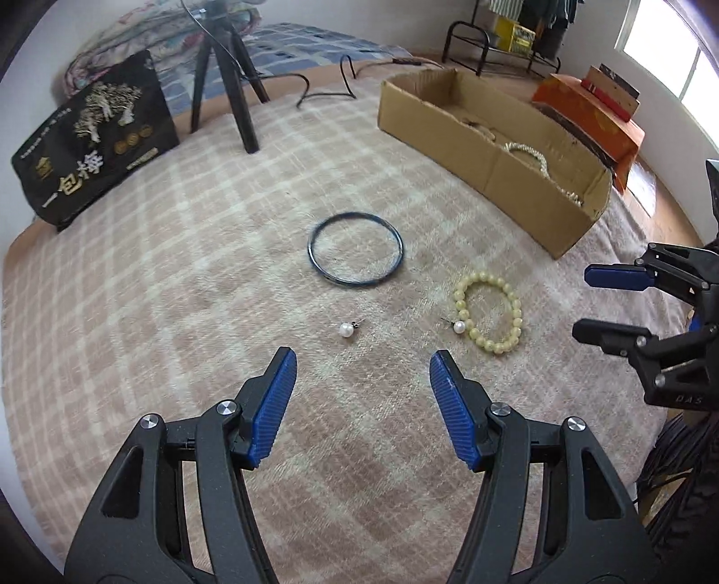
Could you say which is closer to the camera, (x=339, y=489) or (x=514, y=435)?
(x=514, y=435)

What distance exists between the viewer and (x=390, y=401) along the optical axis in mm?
155

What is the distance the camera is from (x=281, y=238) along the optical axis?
0.675 feet

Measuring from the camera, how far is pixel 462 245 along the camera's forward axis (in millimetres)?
214

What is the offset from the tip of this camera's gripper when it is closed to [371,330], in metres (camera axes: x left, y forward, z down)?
(-0.007, 0.045, -0.005)

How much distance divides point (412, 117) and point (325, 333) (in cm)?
22.2

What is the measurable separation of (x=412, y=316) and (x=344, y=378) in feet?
0.198

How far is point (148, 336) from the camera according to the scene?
0.521 feet

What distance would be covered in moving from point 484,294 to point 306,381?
0.140 m

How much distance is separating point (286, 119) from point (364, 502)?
0.385 meters

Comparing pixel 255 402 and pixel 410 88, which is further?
pixel 410 88

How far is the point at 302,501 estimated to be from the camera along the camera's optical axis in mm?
122

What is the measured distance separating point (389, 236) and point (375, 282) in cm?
4.4

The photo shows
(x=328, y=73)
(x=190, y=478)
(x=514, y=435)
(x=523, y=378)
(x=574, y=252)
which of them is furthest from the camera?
(x=328, y=73)

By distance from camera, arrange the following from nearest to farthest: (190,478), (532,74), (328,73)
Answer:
(190,478), (328,73), (532,74)

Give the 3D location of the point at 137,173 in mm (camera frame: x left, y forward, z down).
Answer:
(283, 246, -140)

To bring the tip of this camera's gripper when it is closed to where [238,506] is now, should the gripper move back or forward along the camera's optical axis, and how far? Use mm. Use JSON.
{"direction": "back", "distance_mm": 90}

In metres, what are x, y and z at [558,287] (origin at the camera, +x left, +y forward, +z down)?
(-0.177, 0.203, 0.004)

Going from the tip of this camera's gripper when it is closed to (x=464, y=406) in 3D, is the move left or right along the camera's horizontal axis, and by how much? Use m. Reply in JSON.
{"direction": "right", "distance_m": 0.032}

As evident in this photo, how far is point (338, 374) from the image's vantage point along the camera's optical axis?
0.161 m

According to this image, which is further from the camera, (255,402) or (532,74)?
(532,74)

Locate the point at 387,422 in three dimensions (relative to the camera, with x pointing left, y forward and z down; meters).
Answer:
(-0.016, 0.149, 0.082)

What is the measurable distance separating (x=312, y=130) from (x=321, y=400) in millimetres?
281

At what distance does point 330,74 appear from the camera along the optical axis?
1.258ft

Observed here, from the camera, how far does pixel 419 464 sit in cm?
13.7

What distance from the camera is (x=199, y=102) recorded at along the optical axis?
264 mm

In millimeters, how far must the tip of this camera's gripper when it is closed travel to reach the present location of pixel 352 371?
38
